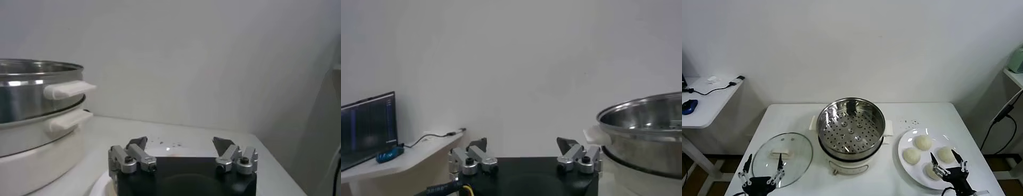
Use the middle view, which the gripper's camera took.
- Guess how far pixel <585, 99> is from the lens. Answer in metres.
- 0.679 m
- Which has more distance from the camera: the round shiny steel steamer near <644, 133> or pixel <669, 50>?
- Pixel <669, 50>
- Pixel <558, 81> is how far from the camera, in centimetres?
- 69.5 cm
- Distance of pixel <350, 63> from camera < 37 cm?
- No
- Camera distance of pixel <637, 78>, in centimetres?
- 63.5 cm
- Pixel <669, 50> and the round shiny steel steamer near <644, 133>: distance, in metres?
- 0.537 m
